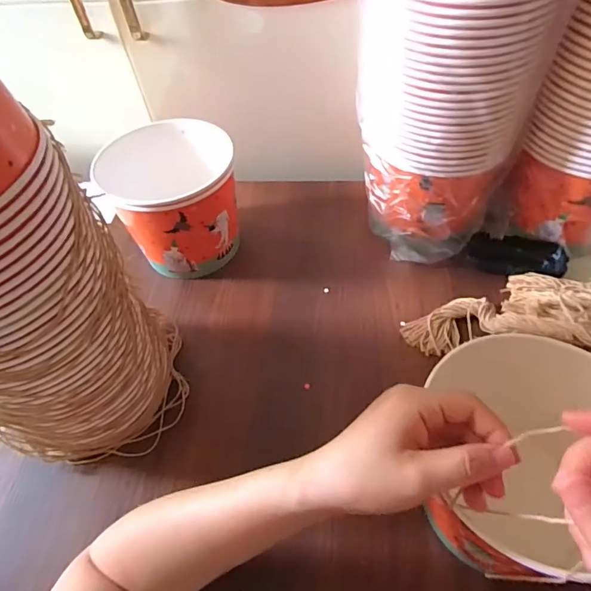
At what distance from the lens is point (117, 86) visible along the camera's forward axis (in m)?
0.620

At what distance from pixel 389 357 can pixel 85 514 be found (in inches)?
13.49

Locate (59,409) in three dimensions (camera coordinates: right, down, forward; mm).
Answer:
(-204, 99, 386)

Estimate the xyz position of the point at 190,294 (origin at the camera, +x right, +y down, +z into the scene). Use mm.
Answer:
(-138, -1, 582)

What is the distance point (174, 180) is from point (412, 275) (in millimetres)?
340

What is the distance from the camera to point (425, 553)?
1.246 feet

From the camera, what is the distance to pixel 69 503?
0.422m

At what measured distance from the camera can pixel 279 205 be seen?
0.687 meters

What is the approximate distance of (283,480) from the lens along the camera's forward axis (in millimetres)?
265

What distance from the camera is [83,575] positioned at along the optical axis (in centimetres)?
31.9

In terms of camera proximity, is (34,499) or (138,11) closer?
(34,499)

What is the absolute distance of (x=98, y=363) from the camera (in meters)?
0.381

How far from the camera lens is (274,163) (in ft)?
2.723

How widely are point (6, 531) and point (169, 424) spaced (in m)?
0.168

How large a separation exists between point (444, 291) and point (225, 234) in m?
0.283

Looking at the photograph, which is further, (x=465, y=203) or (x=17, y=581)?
(x=465, y=203)

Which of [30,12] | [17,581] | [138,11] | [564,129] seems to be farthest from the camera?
[138,11]

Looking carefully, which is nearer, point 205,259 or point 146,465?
point 146,465

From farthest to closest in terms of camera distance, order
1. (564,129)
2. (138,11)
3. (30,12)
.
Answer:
(138,11)
(30,12)
(564,129)

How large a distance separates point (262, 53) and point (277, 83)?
0.055 m

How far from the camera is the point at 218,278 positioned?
59.4cm

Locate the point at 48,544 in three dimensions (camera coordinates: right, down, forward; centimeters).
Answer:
(-22.7, 22.8, 40.8)

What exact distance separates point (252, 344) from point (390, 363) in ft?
0.525
